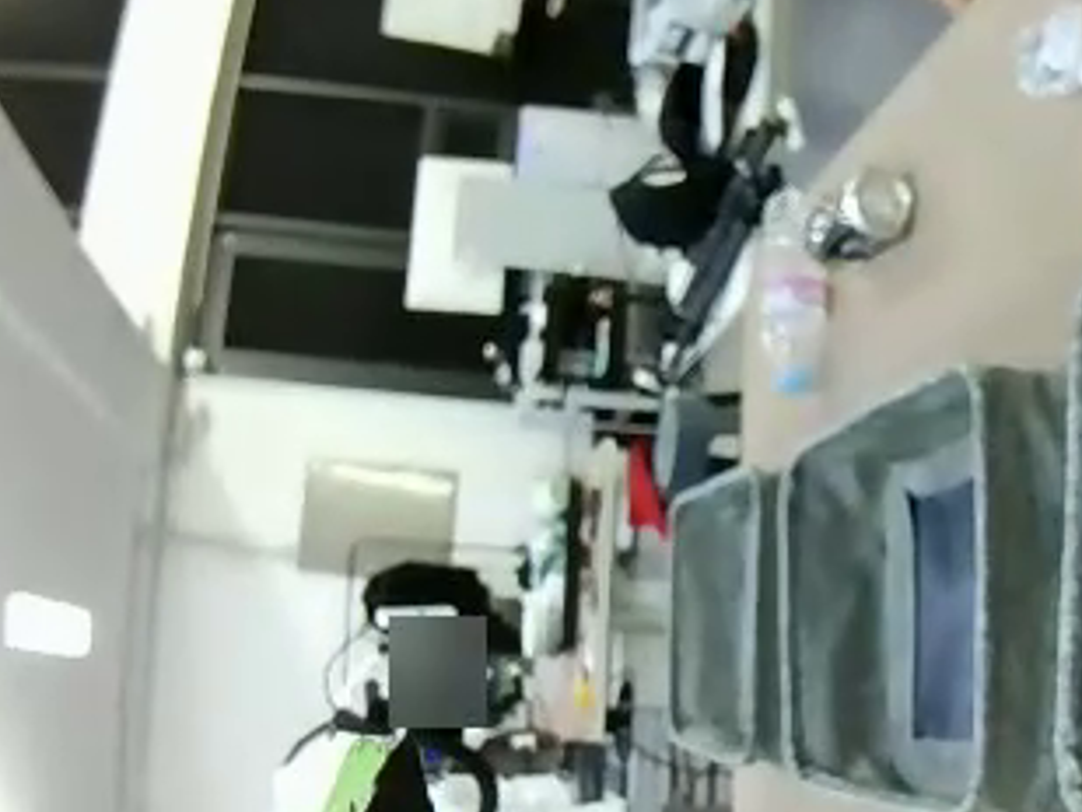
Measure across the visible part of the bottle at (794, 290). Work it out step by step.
True size ≈ 17.6 cm
Edges: (794, 190), (794, 393)
Size in the image = 393 - 190 = 203 px
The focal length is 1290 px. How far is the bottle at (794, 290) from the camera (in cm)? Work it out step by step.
Distance from the camera = focal length × true size / size in the image = 1290 × 17.6 / 203 = 111.8 cm
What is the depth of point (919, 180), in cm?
89.0
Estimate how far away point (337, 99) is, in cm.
563.7
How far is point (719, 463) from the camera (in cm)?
380.3
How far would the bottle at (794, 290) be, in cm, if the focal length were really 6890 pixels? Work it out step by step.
Distance from the camera = focal length × true size / size in the image = 6890 × 17.6 / 203 = 597.4 cm
